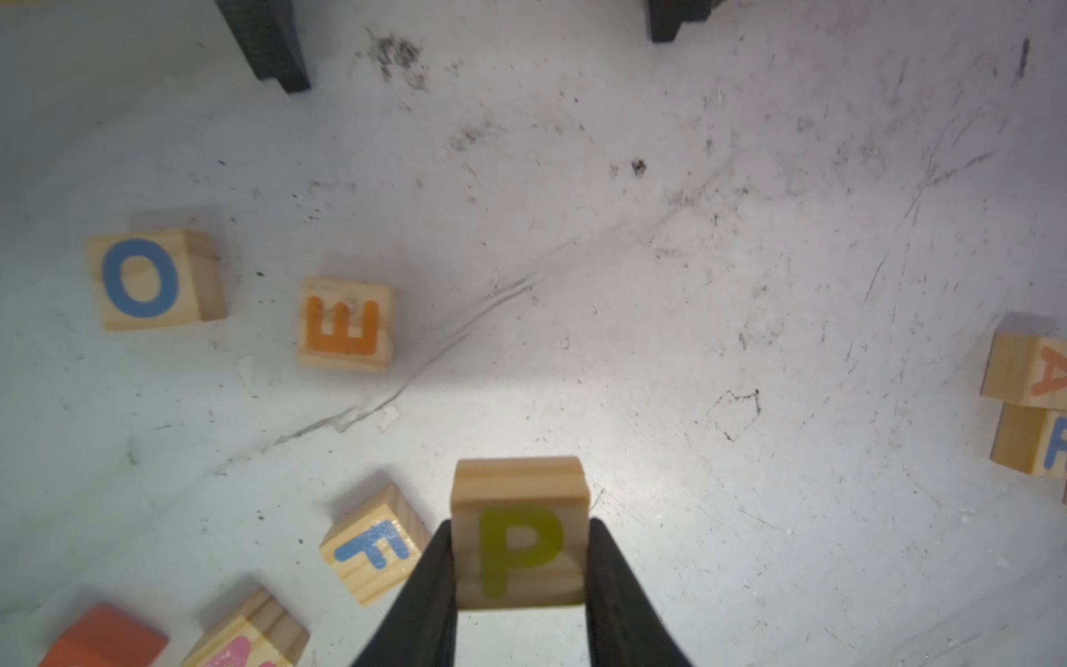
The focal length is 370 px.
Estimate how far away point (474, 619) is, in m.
0.17
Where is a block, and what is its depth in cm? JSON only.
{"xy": [520, 501], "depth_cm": 8.0}
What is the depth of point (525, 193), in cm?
14.8
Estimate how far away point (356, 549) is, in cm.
14.1
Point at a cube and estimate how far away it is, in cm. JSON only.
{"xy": [346, 311], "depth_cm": 13.2}
